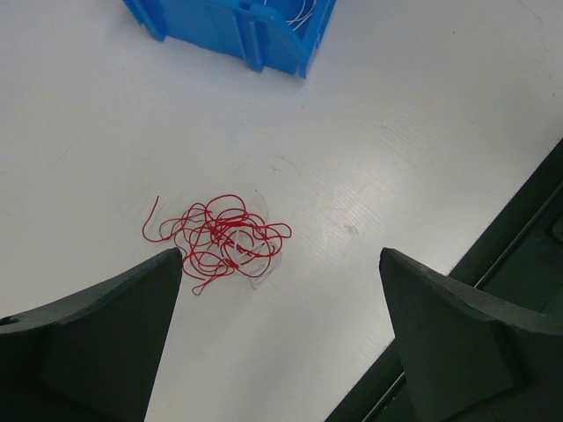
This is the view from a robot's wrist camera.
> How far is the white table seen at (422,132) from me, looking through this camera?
Approximately 413 millimetres.
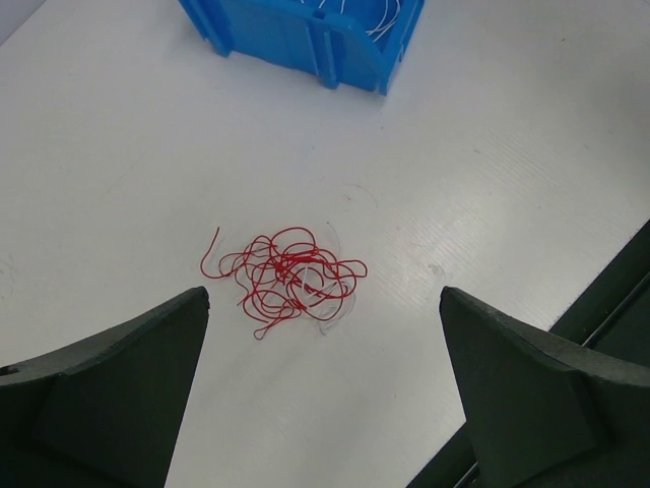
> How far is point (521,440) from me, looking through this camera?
Approximately 88 millimetres.
